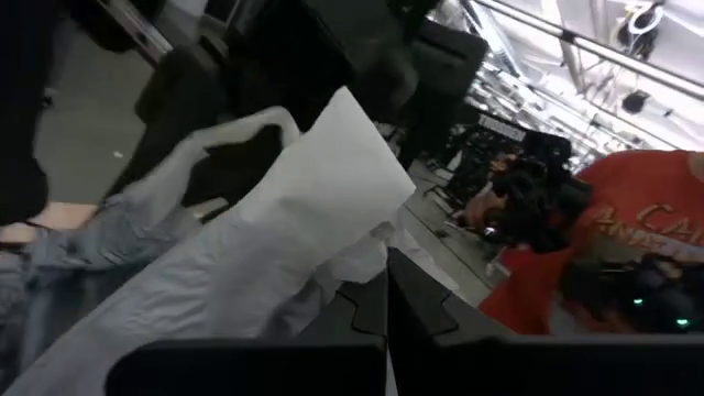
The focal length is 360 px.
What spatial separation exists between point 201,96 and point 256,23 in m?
0.042

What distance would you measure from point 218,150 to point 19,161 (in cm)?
32.7

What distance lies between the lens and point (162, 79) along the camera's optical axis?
153 mm

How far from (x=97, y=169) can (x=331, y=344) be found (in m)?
2.390

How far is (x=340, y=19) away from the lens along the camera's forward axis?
144 millimetres

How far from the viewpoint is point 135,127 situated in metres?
2.500

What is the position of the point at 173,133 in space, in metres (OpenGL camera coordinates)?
(-0.075, 0.028, -0.147)

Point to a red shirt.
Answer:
[629, 189]

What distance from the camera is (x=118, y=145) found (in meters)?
2.215

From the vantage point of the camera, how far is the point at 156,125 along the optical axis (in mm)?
146

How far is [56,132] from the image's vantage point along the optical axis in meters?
2.036

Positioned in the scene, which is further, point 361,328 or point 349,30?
point 349,30

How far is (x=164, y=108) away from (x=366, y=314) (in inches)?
5.20

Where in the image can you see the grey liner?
(264, 238)

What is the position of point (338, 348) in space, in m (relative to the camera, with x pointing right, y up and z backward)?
(-0.002, -0.014, -0.035)

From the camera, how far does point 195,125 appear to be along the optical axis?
0.152 m

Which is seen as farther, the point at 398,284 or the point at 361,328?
the point at 398,284

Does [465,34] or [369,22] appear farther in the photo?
[465,34]

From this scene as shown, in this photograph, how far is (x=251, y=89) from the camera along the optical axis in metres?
0.170
